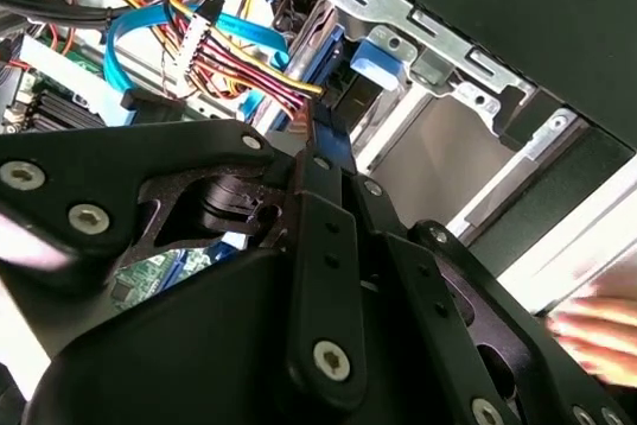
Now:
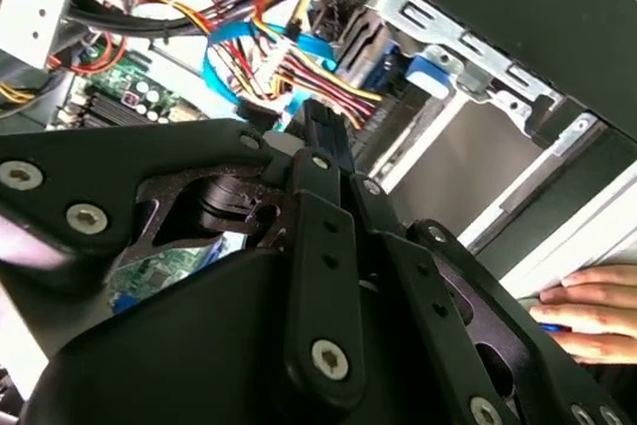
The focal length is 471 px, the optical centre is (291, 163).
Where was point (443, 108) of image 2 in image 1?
[397, 103]
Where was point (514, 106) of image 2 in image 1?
[479, 100]
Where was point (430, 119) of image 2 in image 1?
[383, 115]
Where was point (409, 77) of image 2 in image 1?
[354, 66]
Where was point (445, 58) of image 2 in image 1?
[395, 42]
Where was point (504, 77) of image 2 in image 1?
[464, 65]
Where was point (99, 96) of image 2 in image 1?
[48, 94]
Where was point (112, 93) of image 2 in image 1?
[63, 90]
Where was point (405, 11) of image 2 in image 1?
out of view
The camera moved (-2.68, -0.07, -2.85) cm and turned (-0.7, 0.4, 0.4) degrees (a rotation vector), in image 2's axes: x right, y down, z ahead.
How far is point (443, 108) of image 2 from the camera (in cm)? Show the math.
In image 1: (397, 103)
Lens distortion: small
With the camera's turn undone = (397, 103) rotated by (0.7, -0.4, -0.4) degrees = (393, 97)
Parallax in x = 393 - 443 = -50 px
Pixels from centre = 393 - 291 = 102 px
Depth = (focal length * move right - pixels from centre * move ahead) / parallax = (471 * (-2.68) - 102 * (-2.85)) / (-50) = (-1262.28 - (-290.7)) / (-50) = -971.58 / (-50) = 19.4 cm
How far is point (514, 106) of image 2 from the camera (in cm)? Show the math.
In image 1: (479, 100)
Lens distortion: small
With the camera's turn undone = (479, 100) rotated by (0.7, -0.4, -0.4) degrees = (475, 93)
Parallax in x = 475 - 514 = -39 px
Pixels from centre = 475 - 291 = 184 px
Depth = (focal length * move right - pixels from centre * move ahead) / parallax = (471 * (-2.68) - 184 * (-2.85)) / (-39) = (-1262.28 - (-524.4)) / (-39) = -737.88 / (-39) = 18.9 cm
